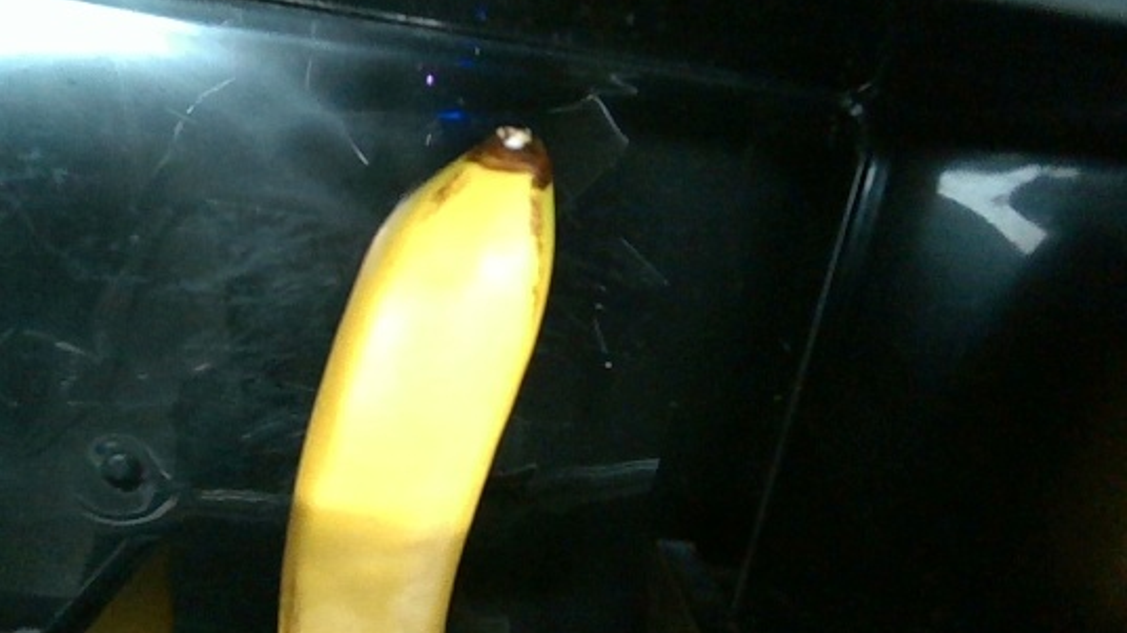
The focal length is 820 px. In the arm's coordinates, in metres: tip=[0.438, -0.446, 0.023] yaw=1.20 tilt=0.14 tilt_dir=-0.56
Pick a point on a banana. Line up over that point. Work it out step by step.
Banana: pixel (404, 478)
Where the gripper would land: (409, 586)
Offset right in the picture ~ 0.001 m
Offset up in the picture ~ 0.030 m
Picture right, in the arm's axes = (cos(yaw), sin(yaw)) = (cos(1.20), sin(1.20)) = (0.362, 0.932)
Picture up, in the arm's axes = (-sin(yaw), cos(yaw)) = (-0.932, 0.362)
Move = offset right * picture right + offset up * picture up = 0.001 * (0.362, 0.932) + 0.030 * (-0.932, 0.362) = (-0.028, 0.012) m
Target = tip + move = (0.438, -0.446) + (-0.028, 0.012) = (0.410, -0.434) m
Distance to move = sqrt((-0.028)**2 + 0.012**2) = 0.030 m
Lined up before moving (within 0.02 m)? 0.030 >= 0.02, so no
